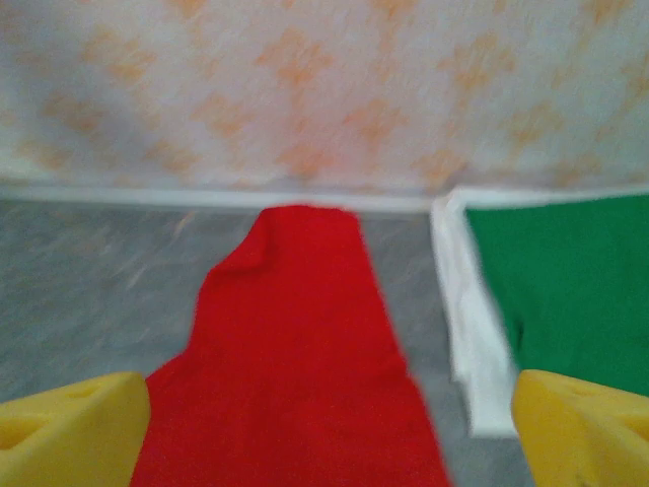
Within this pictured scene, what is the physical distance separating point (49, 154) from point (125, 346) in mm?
227

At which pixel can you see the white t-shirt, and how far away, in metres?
[472,346], 0.352 metres

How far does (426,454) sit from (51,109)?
1.487 ft

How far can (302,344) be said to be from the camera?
14.48 inches

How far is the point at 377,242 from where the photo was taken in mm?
416

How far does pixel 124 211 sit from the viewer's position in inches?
17.11

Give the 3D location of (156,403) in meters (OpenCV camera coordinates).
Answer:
(-0.151, 0.143, 0.345)

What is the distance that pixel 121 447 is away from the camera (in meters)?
0.08

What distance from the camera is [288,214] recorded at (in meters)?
0.43

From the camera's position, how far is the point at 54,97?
35.1 cm

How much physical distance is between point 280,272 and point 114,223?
0.19 metres

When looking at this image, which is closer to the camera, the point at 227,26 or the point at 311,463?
the point at 227,26

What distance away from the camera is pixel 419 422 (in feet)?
1.11

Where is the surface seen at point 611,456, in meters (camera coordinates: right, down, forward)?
(0.045, 0.034, 0.063)

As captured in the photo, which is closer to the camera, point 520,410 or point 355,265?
point 520,410

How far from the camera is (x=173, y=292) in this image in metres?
0.39

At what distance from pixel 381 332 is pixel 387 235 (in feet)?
0.34

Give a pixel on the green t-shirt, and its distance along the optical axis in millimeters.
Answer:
(568, 285), 346 millimeters

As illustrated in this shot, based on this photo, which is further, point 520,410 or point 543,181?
point 543,181
